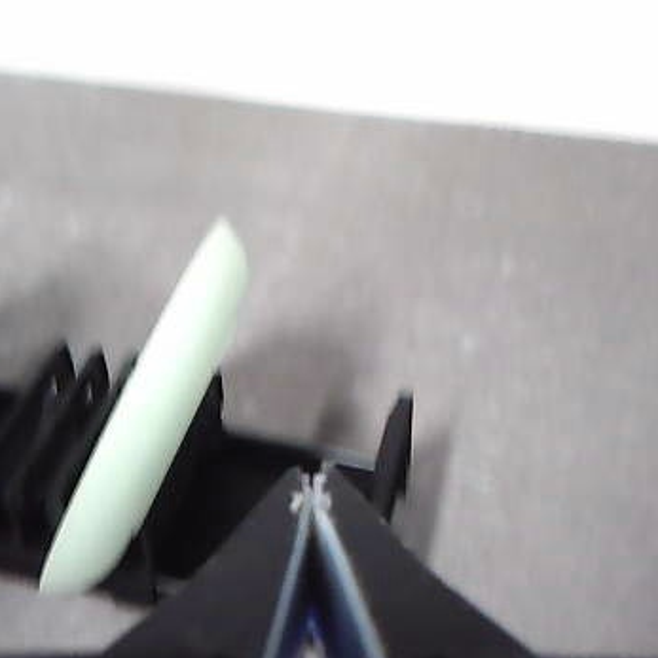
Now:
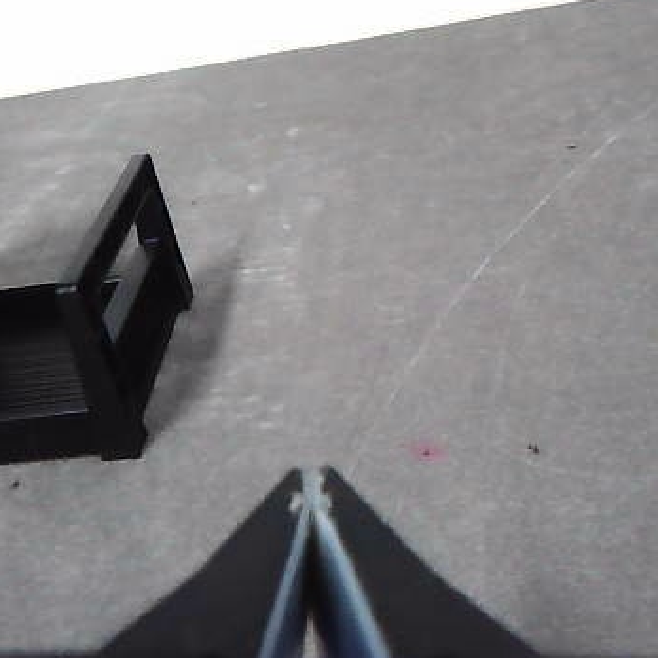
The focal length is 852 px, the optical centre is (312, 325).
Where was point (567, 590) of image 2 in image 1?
out of view
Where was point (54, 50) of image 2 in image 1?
[289, 72]
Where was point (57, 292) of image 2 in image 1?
hidden
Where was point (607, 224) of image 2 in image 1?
out of view
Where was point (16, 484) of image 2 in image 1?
hidden
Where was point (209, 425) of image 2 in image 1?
hidden
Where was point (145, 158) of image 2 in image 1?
[410, 395]
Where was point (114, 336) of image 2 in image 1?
hidden
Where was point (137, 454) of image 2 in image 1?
hidden
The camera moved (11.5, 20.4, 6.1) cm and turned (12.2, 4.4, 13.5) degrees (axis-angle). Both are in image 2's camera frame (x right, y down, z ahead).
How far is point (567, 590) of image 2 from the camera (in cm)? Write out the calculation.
Match in image 1: out of view, so can't triangulate
Depth ≈ 25.1 cm
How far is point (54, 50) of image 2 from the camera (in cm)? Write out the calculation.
Match in image 1: (289, 72)
Lens distortion: small
With the camera's turn undone = (289, 72) rotated by (-12.2, -4.4, -13.5) degrees = (190, 277)
Shift in y = 277 - 50 = 227 px
Pixels from centre = 277 - 325 = -48 px
Depth = (focal length × move down - pixels from centre × move ahead) / shift = (852 × 20.4 - (-48) × 6.1) / 227 = (17380.8 - (-292.8)) / 227 = 17673.6 / 227 = 77.9 cm
